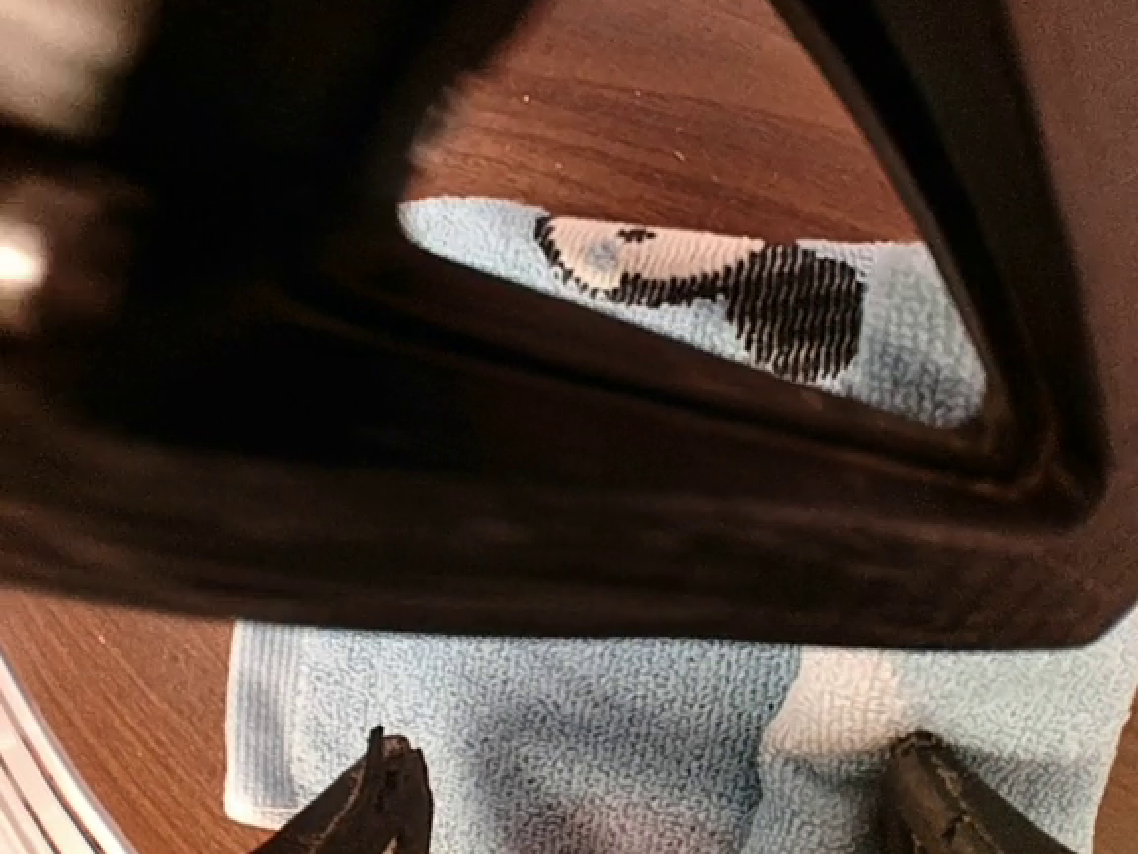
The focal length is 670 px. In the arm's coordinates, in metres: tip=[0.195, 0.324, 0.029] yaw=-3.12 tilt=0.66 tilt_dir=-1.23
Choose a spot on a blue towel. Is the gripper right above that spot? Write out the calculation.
Blue towel: pixel (613, 768)
Where the gripper would land: (667, 758)
Offset right in the image ~ -0.009 m
Offset up in the image ~ -0.003 m
Image right, in the arm's axes = (cos(yaw), sin(yaw)) = (cos(-3.12), sin(-3.12)) = (-1.000, -0.022)
Image up, in the arm's axes = (-sin(yaw), cos(yaw)) = (0.022, -1.000)
Move = offset right * image right + offset up * image up = -0.009 * (-1.000, -0.022) + (-0.003) * (0.022, -1.000) = (0.009, 0.003) m
Target = tip + move = (0.195, 0.324) + (0.009, 0.003) = (0.204, 0.327) m
Distance to move = sqrt(0.009**2 + 0.003**2) = 0.009 m
Lined up (within 0.02 m)? 0.009 < 0.02, so yes
